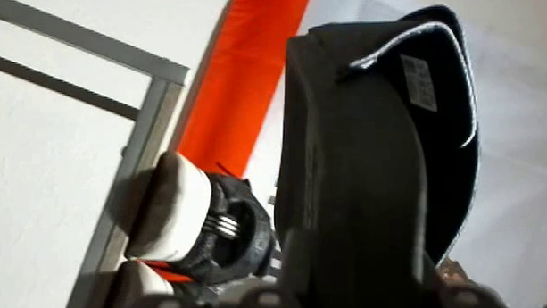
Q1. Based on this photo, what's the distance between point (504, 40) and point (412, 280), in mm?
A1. 1287mm

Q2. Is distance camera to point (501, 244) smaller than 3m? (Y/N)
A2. Y

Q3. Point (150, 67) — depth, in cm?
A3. 48.6cm

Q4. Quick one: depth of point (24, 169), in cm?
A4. 111.4cm

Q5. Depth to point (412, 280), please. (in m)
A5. 0.138m

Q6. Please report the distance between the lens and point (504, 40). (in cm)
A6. 133.1cm

